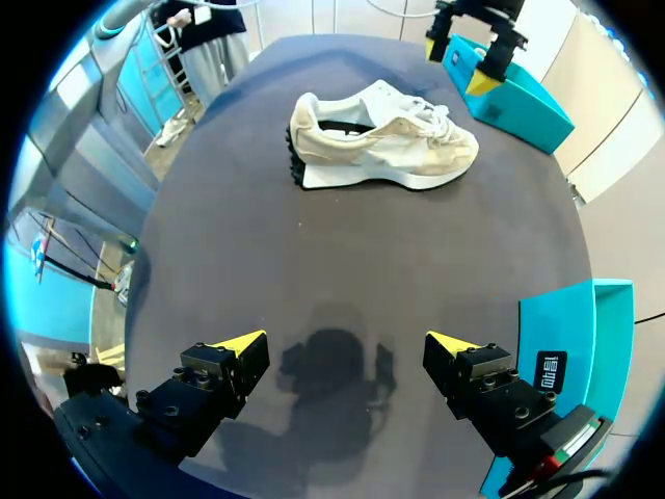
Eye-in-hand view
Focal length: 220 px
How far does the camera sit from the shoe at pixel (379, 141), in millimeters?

221

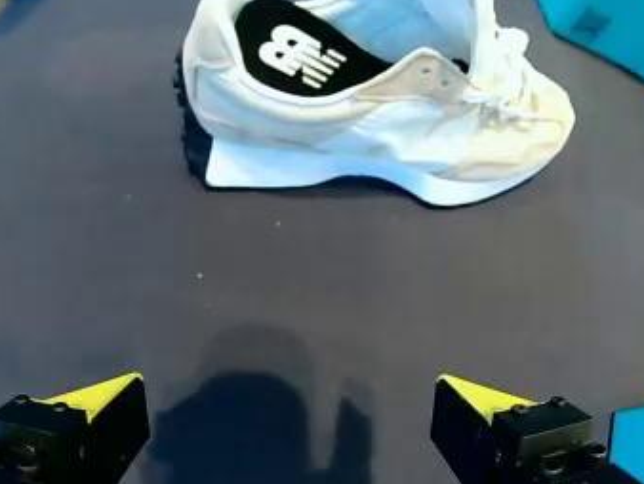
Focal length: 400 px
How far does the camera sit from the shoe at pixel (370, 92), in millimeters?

182

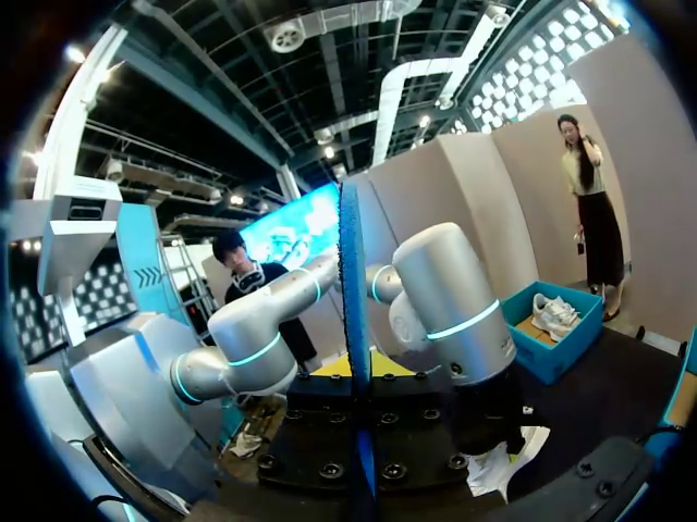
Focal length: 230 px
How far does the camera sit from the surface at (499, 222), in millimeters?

1716

